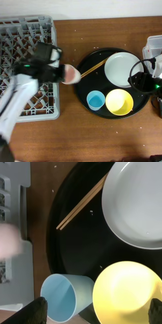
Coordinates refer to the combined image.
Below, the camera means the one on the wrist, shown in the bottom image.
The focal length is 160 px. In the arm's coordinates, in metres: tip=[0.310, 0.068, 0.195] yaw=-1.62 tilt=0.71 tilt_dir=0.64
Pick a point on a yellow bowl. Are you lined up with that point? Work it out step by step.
Yellow bowl: pixel (131, 297)
Going straight down, the gripper lands at: (153, 279)
Offset right in the picture: about -0.041 m
Offset up in the picture: about -0.035 m
Picture right, in the arm's axes = (cos(yaw), sin(yaw)) = (cos(-1.62), sin(-1.62)) = (-0.049, -0.999)
Picture up, in the arm's axes = (-sin(yaw), cos(yaw)) = (0.999, -0.049)
Move = offset right * picture right + offset up * picture up = -0.041 * (-0.049, -0.999) + (-0.035) * (0.999, -0.049) = (-0.033, 0.043) m
New position = tip + move = (0.310, 0.068) + (-0.033, 0.043) = (0.277, 0.111) m
Distance to move = sqrt((-0.033)^2 + 0.043^2) = 0.054 m
Lined up (within 0.02 m)? 0.054 >= 0.02, so no
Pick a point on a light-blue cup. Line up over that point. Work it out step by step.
Light-blue cup: pixel (60, 299)
Going straight down, the gripper lands at: (153, 279)
Offset right in the picture: about -0.158 m
Offset up in the picture: about -0.043 m
Picture right, in the arm's axes = (cos(yaw), sin(yaw)) = (cos(-1.62), sin(-1.62)) = (-0.049, -0.999)
Picture up, in the arm's axes = (-sin(yaw), cos(yaw)) = (0.999, -0.049)
Move = offset right * picture right + offset up * picture up = -0.158 * (-0.049, -0.999) + (-0.043) * (0.999, -0.049) = (-0.035, 0.160) m
New position = tip + move = (0.310, 0.068) + (-0.035, 0.160) = (0.275, 0.228) m
Distance to move = sqrt((-0.035)^2 + 0.160^2) = 0.164 m
Lined up to begin with (within 0.02 m)? 0.164 >= 0.02, so no
